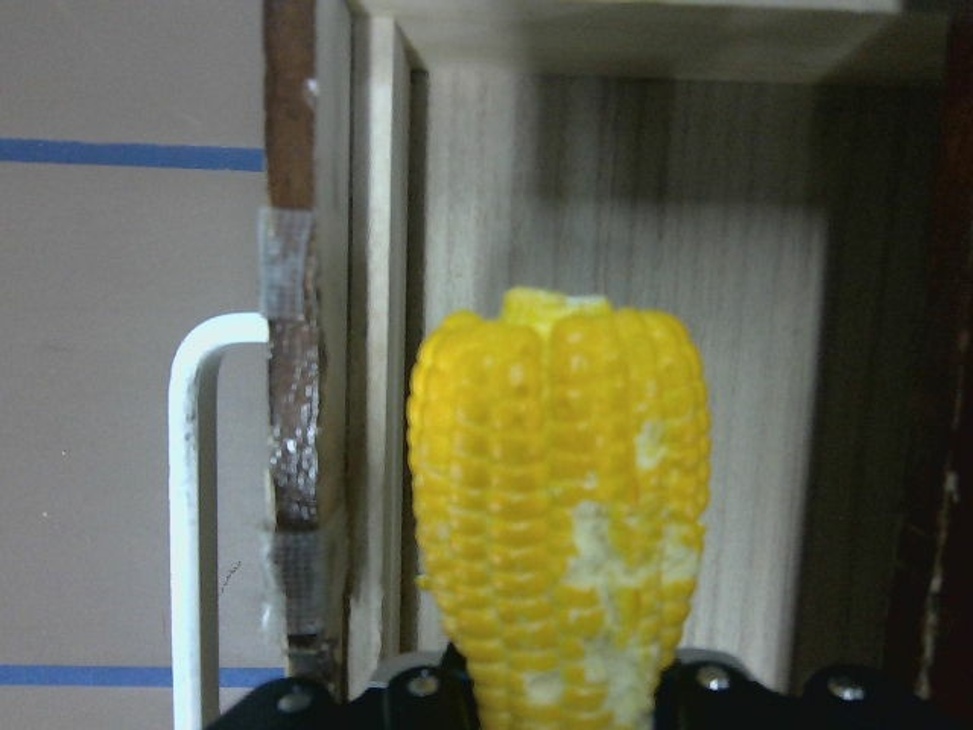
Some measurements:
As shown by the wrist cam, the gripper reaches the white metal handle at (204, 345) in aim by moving up.
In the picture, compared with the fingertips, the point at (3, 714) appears lower.
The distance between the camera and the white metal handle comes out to 16.8 cm.
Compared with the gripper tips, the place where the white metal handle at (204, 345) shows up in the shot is higher.
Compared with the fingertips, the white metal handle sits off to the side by 8.1 cm to the left.
